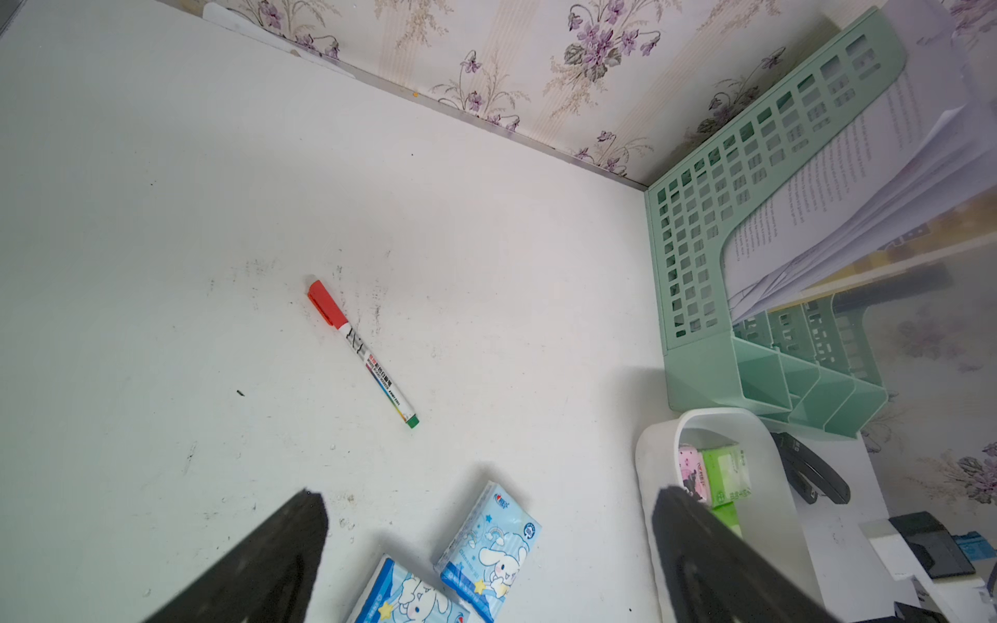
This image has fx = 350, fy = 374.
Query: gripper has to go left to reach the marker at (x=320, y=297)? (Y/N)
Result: Y.
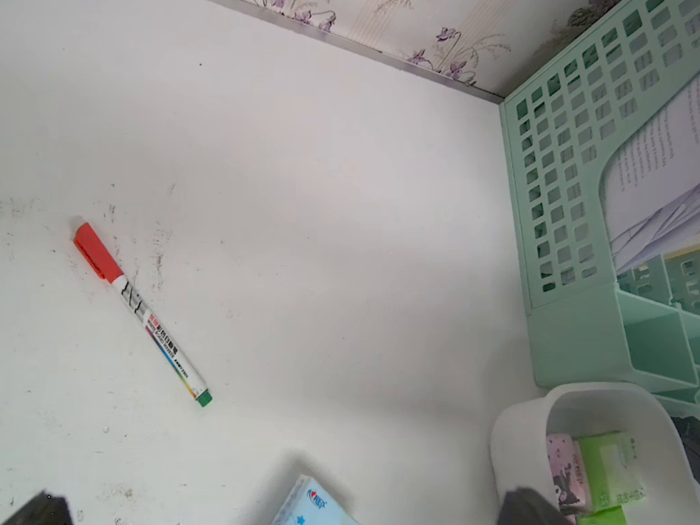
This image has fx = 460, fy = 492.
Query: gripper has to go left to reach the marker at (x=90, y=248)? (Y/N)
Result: Y.
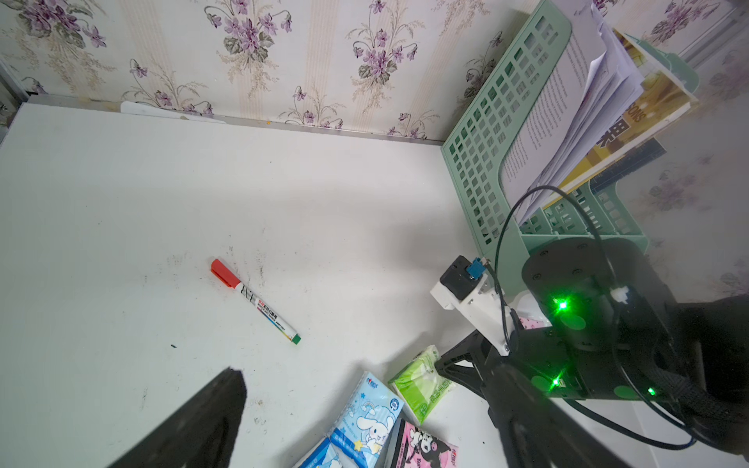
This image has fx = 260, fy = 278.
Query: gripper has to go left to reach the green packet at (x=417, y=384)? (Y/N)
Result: N.
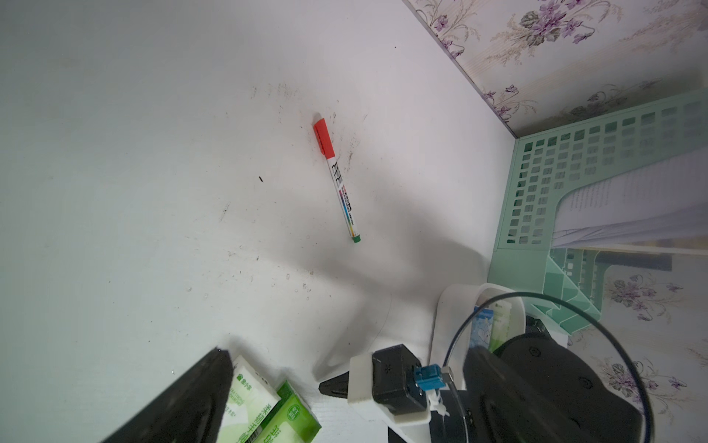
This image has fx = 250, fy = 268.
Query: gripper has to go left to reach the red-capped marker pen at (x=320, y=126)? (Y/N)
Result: Y.
